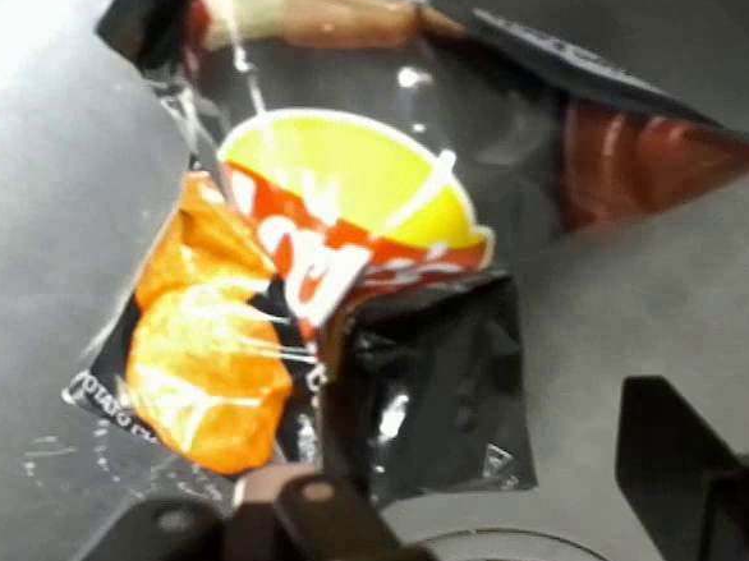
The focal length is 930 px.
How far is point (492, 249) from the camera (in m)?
0.165
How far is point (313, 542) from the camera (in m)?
0.108
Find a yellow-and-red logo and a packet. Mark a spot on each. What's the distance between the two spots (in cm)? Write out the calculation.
Yellow-and-red logo: pixel (350, 196), depth ≈ 15.5 cm
Packet: pixel (419, 138), depth ≈ 15.4 cm
Difference across the image ≈ 1.5 cm
Depth difference = 15.5 − 15.4 = 0.1 cm
Total distance = √(difference across the image² + depth difference²) = √(1.5² + 0.1²) = 1.5 cm
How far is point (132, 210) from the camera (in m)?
0.233
